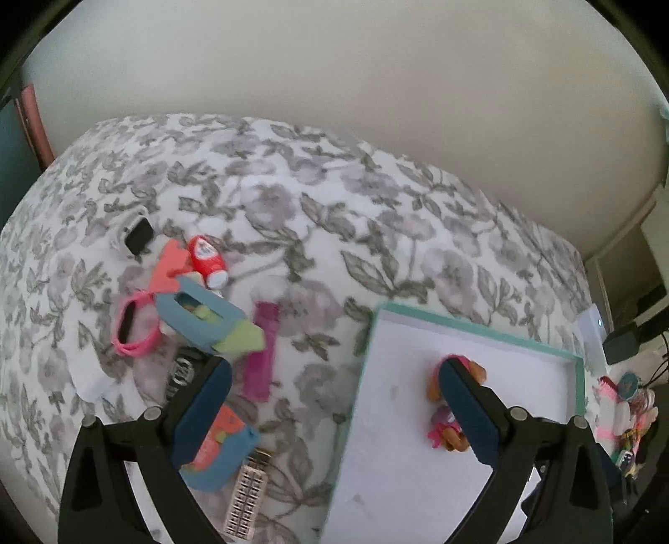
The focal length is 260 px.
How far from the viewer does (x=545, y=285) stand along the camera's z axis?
0.279m

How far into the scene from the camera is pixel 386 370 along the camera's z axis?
199mm

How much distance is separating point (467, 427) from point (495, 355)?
179mm

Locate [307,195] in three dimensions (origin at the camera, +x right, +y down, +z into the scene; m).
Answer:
(-0.029, -0.106, 0.281)

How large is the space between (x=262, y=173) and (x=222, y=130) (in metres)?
0.156

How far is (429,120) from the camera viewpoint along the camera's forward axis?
32.2 centimetres

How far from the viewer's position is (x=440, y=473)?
0.527 ft

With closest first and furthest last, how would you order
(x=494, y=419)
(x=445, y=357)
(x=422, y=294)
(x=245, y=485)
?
1. (x=494, y=419)
2. (x=245, y=485)
3. (x=445, y=357)
4. (x=422, y=294)

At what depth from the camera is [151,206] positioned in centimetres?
24.9

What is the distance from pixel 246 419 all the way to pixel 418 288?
194 mm

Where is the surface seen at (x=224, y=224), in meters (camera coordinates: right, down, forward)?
(-0.114, -0.067, 0.248)

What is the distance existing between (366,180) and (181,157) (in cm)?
27.7

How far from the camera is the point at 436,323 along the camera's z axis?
0.207 m

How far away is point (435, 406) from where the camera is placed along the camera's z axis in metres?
0.189

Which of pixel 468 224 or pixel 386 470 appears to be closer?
pixel 386 470

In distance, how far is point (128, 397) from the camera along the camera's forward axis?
15.4 centimetres

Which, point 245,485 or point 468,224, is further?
point 468,224

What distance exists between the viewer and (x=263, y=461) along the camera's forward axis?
14.5cm

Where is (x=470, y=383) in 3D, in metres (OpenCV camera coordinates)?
(0.053, 0.037, 0.085)

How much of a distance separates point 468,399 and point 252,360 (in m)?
0.154

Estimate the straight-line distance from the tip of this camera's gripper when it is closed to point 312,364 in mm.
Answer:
74

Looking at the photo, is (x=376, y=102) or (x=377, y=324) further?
(x=376, y=102)

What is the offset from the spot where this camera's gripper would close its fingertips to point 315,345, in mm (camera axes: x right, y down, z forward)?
(-15, 12, 74)

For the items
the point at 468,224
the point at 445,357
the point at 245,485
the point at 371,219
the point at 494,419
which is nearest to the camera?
the point at 494,419

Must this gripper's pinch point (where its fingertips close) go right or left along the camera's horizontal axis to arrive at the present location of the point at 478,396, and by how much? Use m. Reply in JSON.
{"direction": "right", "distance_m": 0.053}

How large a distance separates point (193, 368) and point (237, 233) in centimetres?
14.2

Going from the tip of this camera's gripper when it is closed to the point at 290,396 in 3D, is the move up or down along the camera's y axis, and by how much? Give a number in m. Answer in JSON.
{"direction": "down", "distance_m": 0.048}
